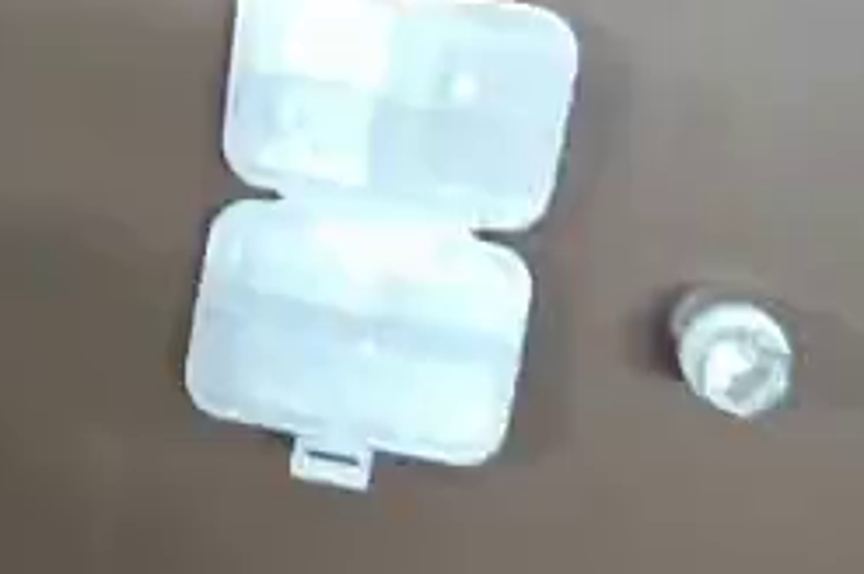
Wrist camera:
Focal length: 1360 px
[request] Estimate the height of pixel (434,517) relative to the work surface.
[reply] About 0 cm
